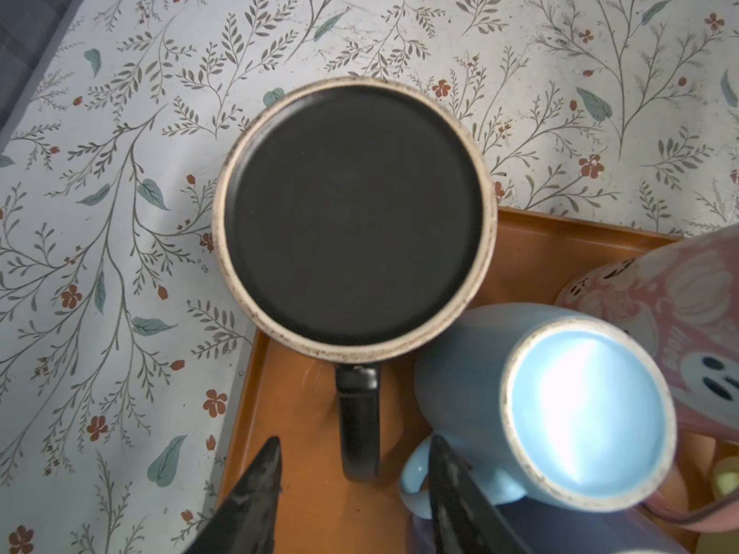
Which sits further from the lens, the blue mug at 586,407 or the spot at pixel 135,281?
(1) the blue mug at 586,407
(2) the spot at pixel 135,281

2

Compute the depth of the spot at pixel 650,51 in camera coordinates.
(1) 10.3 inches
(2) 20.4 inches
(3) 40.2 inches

1

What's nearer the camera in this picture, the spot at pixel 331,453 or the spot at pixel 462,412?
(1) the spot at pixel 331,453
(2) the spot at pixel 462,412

2

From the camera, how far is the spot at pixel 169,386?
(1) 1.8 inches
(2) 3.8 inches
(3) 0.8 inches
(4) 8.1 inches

4

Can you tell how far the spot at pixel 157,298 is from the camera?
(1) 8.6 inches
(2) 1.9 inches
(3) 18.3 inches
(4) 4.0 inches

1

